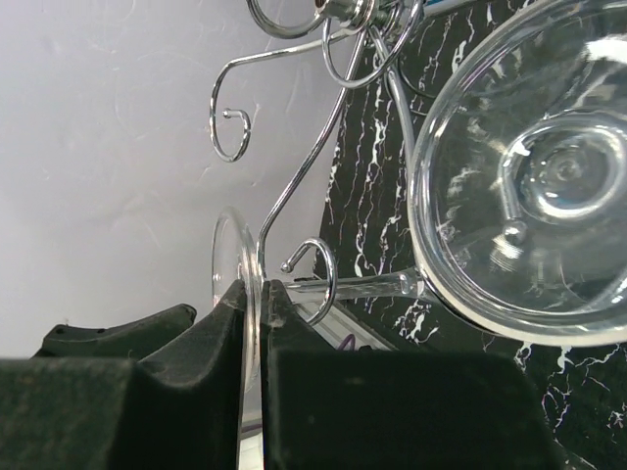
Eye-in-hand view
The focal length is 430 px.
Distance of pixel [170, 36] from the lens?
Looks like 539 millimetres.
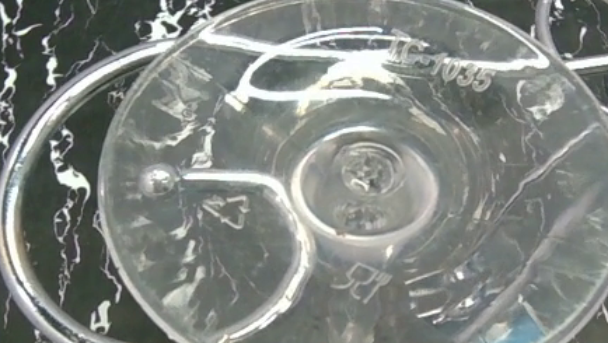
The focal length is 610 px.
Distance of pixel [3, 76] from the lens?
Looks like 528 millimetres.
